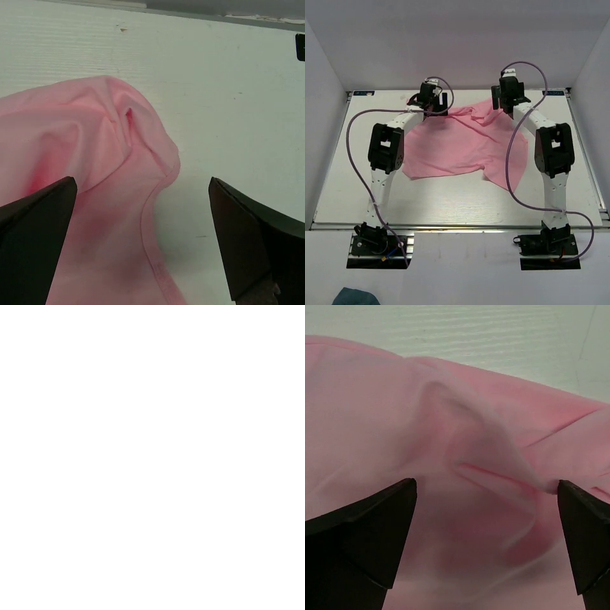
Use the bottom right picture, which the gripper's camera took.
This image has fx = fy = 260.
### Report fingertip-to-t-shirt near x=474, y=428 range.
From the fingertips, the distance to the t-shirt near x=474, y=428 comes to 0.040 m.

